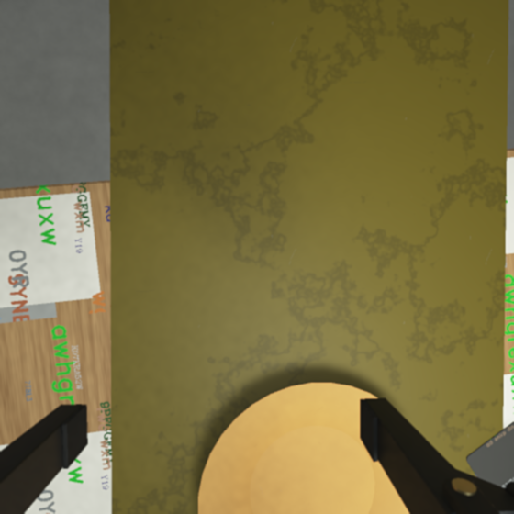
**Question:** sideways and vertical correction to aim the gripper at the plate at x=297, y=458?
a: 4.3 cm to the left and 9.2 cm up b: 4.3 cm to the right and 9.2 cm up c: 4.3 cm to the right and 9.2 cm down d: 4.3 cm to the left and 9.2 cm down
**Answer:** c: 4.3 cm to the right and 9.2 cm down

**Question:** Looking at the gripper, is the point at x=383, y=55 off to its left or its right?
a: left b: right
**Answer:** b: right

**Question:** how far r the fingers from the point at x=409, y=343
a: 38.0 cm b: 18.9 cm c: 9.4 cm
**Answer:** b: 18.9 cm

